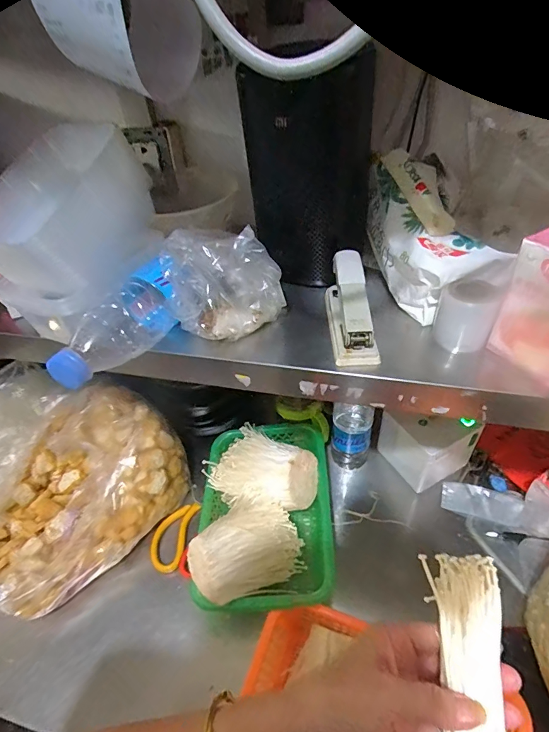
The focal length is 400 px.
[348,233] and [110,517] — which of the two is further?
[110,517]

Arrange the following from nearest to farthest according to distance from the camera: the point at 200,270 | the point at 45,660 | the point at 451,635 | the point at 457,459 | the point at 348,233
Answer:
the point at 451,635
the point at 200,270
the point at 348,233
the point at 45,660
the point at 457,459

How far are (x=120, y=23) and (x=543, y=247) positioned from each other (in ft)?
0.98

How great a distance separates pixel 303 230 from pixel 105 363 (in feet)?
0.80

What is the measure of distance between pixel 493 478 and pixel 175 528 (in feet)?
1.65

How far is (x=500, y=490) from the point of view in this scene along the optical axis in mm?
623

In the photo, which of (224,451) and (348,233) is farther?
(224,451)

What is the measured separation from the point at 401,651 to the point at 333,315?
0.28 meters

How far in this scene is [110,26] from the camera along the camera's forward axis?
0.711 ft

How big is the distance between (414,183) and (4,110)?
633mm

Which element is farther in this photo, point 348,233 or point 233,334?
point 348,233

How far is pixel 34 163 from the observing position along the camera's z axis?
1.377 ft

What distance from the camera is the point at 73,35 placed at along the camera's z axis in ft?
0.77

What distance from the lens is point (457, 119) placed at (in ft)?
1.49

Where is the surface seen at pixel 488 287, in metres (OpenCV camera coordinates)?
(0.189, -0.070, 0.355)

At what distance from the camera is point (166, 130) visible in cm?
51.2

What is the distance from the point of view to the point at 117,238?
1.358 ft

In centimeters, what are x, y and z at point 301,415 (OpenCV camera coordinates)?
(4.7, 8.5, 68.9)

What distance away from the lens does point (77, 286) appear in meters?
0.41

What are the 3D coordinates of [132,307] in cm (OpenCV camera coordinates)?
(-13.9, -5.7, 39.4)

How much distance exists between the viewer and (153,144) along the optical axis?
52.0cm

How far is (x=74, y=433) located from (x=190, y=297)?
0.43 m

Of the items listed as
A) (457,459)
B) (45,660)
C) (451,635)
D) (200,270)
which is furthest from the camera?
(457,459)
